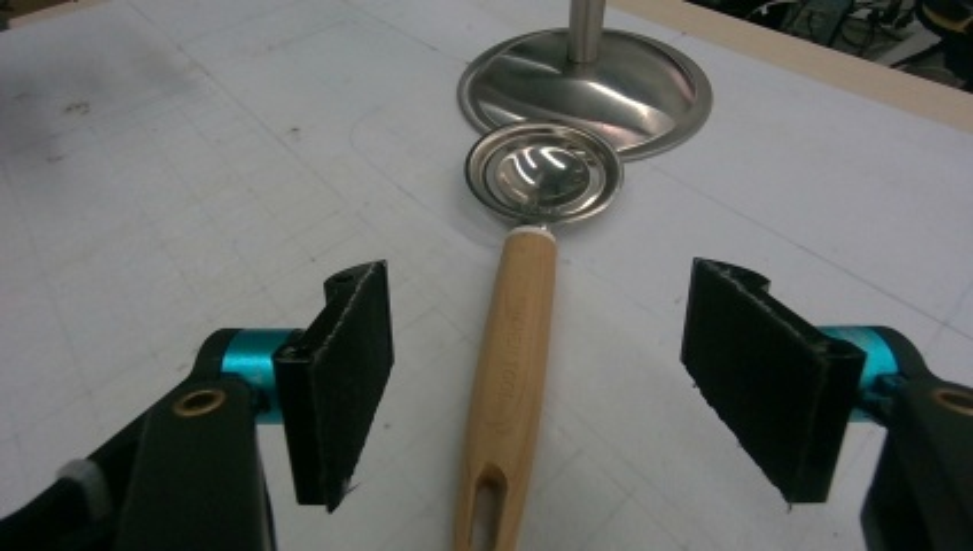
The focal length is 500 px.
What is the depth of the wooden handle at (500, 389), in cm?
16.7
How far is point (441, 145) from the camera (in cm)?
26.6
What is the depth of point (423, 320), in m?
0.20
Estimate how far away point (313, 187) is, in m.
0.25
